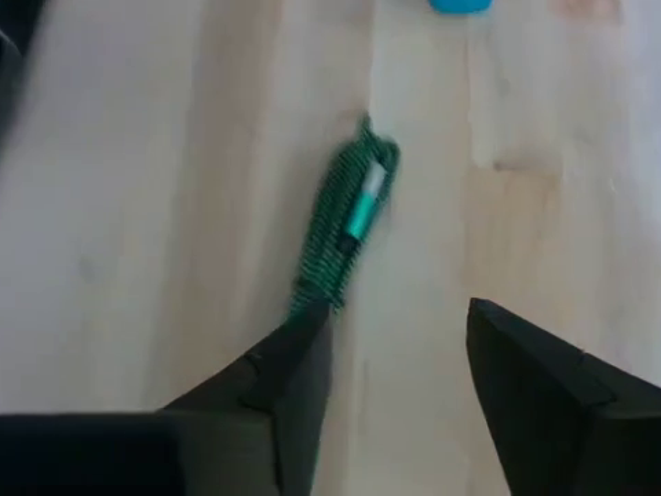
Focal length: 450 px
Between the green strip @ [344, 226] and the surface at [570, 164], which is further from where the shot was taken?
surface at [570, 164]
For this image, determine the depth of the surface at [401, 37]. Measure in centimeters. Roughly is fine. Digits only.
21
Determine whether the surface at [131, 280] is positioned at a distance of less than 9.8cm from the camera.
No.
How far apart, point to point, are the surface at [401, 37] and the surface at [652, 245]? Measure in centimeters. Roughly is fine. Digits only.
15
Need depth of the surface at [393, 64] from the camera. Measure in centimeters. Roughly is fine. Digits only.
21
